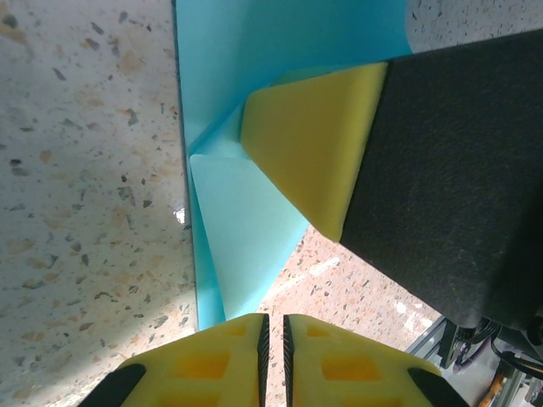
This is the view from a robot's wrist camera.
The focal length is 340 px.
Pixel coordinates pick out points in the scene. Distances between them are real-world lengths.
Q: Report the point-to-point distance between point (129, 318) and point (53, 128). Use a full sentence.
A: A straight line from point (129, 318) to point (53, 128) would be 5.3 centimeters long.
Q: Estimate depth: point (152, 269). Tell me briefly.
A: The z-distance from the camera to point (152, 269) is 9.2 centimeters.
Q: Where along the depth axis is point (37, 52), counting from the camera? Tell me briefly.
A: The camera is separated from point (37, 52) by 6.2 centimeters.
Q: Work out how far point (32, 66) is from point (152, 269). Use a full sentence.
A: Measured point to point, point (32, 66) and point (152, 269) are 5.4 centimeters apart.
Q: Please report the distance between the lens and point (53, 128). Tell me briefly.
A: Point (53, 128) sits 6.7 centimeters from the camera.
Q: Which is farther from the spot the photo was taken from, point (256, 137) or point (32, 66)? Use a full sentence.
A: Of point (256, 137) and point (32, 66), the one sitting further away is point (256, 137).
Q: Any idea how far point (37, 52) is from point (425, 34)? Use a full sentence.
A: Measured in 3D, the distance from point (37, 52) to point (425, 34) is 14.3 centimeters.
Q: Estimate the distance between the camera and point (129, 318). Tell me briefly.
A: Point (129, 318) appears at a camera distance of 9.2 centimeters.
